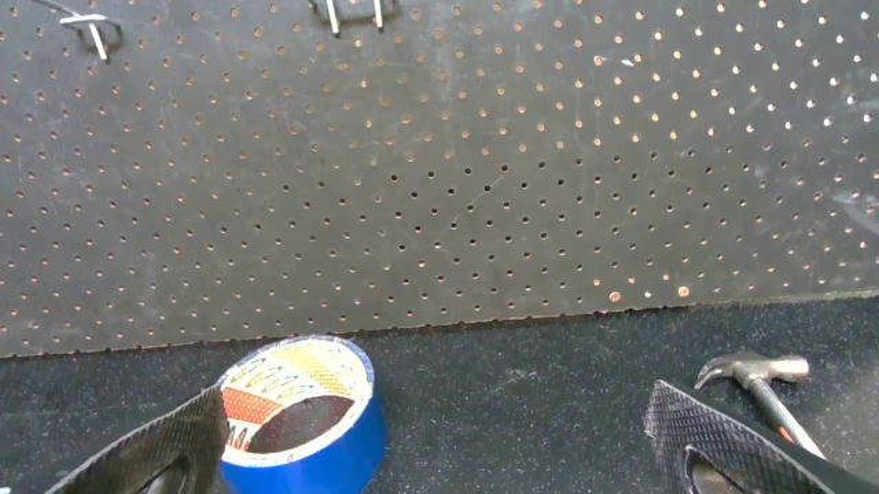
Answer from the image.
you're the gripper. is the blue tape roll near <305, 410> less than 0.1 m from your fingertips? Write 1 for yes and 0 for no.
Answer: 0
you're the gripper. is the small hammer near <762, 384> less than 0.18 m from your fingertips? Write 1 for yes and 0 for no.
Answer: 0
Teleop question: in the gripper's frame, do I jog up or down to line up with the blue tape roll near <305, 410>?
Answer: down
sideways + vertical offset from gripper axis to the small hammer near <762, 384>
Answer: right by 0.187 m, down by 0.117 m
